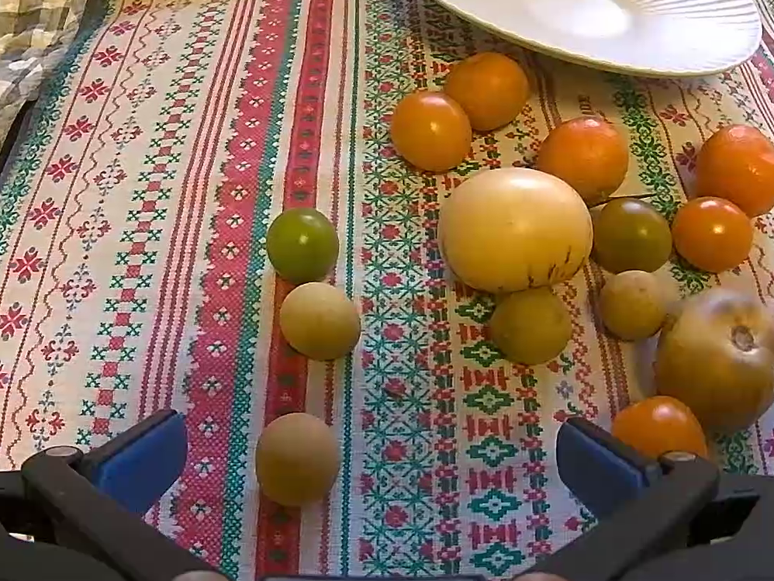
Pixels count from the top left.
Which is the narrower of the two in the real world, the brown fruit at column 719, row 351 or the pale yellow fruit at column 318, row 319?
pale yellow fruit
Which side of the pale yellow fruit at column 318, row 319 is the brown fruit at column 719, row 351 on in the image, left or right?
right
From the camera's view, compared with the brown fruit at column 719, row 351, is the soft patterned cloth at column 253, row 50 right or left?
left
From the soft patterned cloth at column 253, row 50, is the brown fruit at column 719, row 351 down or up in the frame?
down
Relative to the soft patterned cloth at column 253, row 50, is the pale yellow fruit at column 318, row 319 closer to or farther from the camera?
closer
